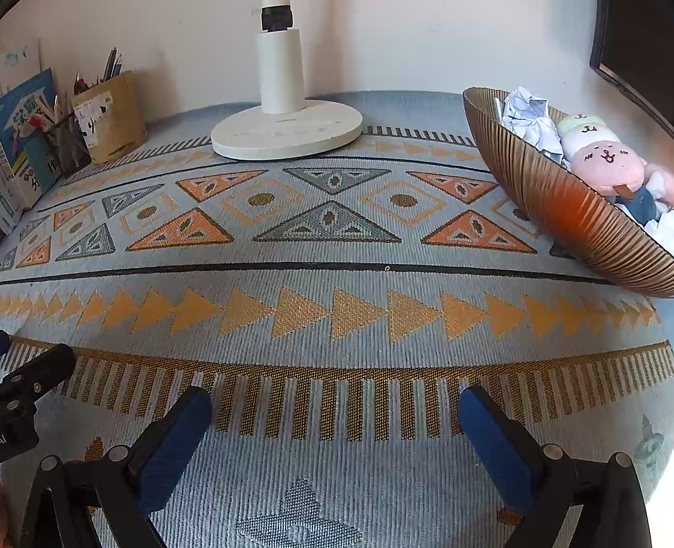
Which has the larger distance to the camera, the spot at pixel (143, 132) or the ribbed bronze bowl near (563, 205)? The spot at pixel (143, 132) sits farther back.
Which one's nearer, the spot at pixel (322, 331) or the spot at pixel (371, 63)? The spot at pixel (322, 331) is closer to the camera.
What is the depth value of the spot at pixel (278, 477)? 85 mm.
